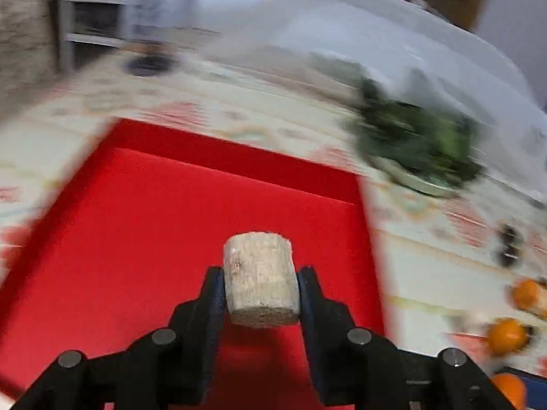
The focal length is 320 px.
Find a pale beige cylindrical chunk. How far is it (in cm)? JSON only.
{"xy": [259, 275], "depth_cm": 11.1}
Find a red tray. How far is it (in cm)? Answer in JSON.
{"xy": [128, 242], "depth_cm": 20.7}
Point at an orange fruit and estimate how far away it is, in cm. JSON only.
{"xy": [502, 381], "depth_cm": 11.1}
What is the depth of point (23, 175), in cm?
22.5
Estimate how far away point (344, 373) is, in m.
0.072
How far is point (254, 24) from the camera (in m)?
0.434
